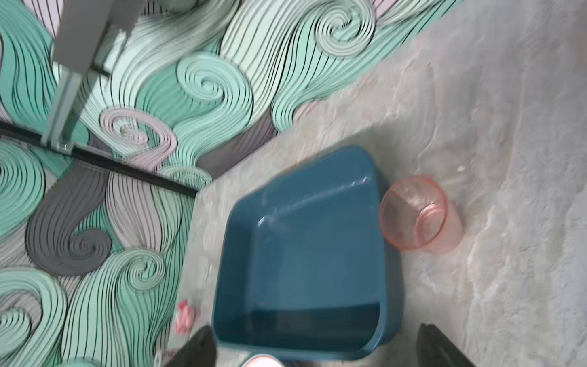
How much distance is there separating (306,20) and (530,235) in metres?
0.438

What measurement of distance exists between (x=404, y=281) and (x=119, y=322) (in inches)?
30.57

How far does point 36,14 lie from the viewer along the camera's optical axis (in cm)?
49.5

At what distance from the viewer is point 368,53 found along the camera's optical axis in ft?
1.662

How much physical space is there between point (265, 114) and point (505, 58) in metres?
0.476

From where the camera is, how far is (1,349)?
2.059ft

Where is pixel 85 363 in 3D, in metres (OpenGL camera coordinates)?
(-0.497, -0.408, -0.700)

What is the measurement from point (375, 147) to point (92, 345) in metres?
0.813

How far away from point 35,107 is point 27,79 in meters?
0.087

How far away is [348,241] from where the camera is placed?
41.2 cm

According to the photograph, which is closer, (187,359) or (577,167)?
(187,359)

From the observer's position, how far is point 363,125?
47.3 centimetres

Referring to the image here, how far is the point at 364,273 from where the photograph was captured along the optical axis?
374mm

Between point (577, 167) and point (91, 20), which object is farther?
point (91, 20)

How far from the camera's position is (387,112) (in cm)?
44.0

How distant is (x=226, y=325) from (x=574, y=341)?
46.1 cm

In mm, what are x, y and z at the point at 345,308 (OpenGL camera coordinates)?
(76, -166, -379)

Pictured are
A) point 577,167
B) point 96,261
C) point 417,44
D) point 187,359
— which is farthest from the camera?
point 96,261

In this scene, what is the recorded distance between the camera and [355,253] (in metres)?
0.396

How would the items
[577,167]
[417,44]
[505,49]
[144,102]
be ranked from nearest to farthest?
[577,167], [505,49], [417,44], [144,102]

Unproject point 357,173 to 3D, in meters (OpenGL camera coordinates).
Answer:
(0.101, 0.015, -0.414)

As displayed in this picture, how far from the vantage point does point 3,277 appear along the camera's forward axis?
2.180ft
